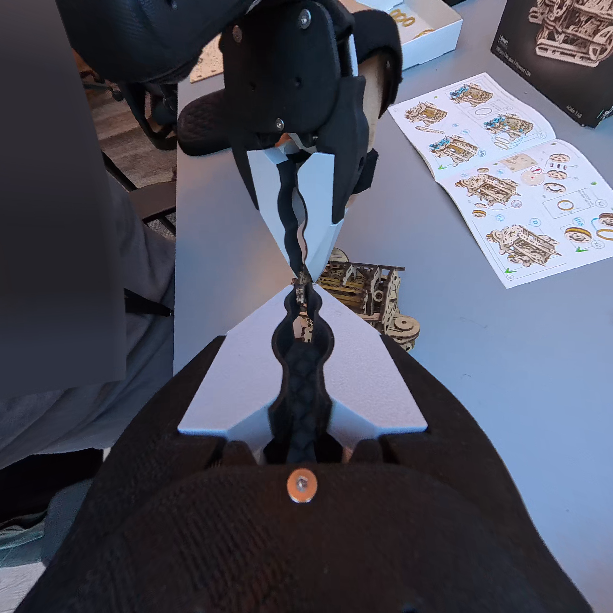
I'd like the distance from the camera to point column 182, row 139. Tell me briefly. Roughly 404mm from the viewpoint.
How much extra distance from the camera does the dark kit box at pixel column 557, row 56 have compared with point column 551, row 557? Tell me briefly. 251mm, approximately.
How much distance lies between the dark kit box at pixel column 557, row 56 and point column 350, row 127, point to point? Tell me briefly. Somewhere around 371mm.
distance from camera to point column 233, row 410? Answer in a sentence. It's roughly 68mm from the lens.
Any idea how far point column 551, row 557 is from the open instruction booklet at pixel column 517, row 185? Tell me briefly. Best guess: 348mm.
I want to know how far point column 394, row 368 is from the camera. Answer in a sentence. That's 81mm.
Work out how far point column 611, row 297 is from the camera's viewpoint. Tell me briefly. 228mm from the camera.
Find the distance between the open instruction booklet at pixel column 517, row 185 and the camera. Tell me briefly. 280mm.
